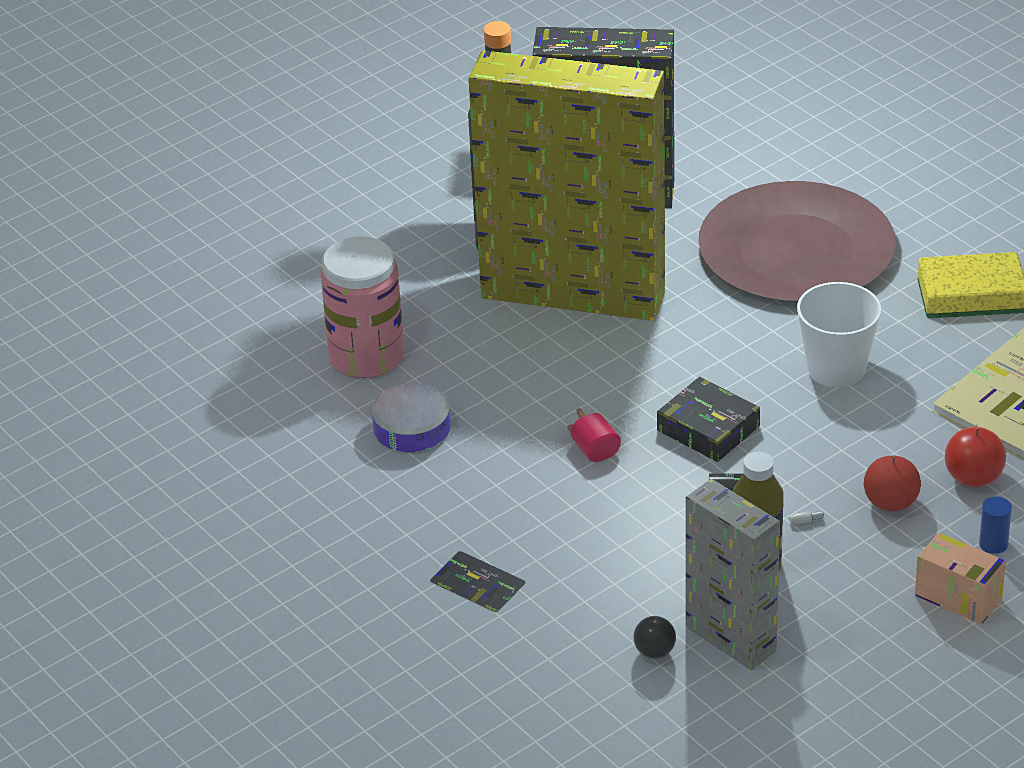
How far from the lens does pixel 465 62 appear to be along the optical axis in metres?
3.803

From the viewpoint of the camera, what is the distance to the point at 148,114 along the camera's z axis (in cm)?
374.1

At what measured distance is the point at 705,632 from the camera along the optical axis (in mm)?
2989

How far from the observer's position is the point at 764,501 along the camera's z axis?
2992 millimetres

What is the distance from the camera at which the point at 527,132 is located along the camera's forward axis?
10.696ft

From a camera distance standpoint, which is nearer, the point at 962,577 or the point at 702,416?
the point at 962,577

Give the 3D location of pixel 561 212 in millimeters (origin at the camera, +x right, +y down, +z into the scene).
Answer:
(55, -192, 3320)

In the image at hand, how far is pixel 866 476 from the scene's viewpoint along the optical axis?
3116 mm

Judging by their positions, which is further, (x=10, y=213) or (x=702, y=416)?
(x=10, y=213)

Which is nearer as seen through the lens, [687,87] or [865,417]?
[865,417]

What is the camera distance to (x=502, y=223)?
3.352m

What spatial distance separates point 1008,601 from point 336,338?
2.632ft

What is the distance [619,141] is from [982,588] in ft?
2.120

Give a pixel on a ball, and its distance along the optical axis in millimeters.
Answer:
[654, 637], 2951 millimeters

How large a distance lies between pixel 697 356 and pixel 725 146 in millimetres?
404

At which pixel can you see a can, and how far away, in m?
(411,417), 3.223 m

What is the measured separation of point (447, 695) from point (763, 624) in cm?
32.2

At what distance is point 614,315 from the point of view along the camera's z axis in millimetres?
3397

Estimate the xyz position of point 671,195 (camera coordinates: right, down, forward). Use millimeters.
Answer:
(190, -225, 3536)
